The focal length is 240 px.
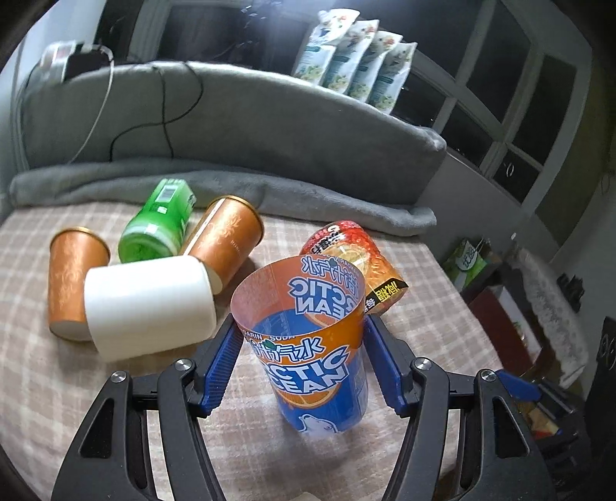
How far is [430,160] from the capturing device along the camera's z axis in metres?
0.39

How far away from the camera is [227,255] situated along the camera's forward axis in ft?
0.65

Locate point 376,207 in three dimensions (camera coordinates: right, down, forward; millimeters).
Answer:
(123, -81, 380)

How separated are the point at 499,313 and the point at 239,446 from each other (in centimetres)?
72.7

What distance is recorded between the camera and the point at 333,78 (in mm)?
407

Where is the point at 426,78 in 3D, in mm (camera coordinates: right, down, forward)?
(653, -945, 865)

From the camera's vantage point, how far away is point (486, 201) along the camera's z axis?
0.52 meters

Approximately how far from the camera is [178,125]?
258 millimetres

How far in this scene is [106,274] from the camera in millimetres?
121

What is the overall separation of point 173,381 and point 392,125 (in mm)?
421

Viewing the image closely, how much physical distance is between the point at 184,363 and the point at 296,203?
0.967 ft

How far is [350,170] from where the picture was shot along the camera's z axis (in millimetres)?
382

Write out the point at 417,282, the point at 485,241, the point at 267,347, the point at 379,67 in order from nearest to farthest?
the point at 267,347, the point at 417,282, the point at 379,67, the point at 485,241

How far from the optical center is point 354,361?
105 mm

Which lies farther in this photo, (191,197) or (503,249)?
(503,249)

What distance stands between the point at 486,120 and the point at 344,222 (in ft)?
5.60

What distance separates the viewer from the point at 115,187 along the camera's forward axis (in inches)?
9.71

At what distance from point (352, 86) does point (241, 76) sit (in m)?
0.31

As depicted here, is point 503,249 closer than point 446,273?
No

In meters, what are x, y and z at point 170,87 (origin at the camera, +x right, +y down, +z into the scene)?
(-0.175, -0.222, 0.216)

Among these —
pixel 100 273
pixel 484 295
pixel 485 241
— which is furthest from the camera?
pixel 485 241

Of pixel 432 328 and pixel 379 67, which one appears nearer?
pixel 432 328

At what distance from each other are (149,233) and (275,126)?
23.0 cm
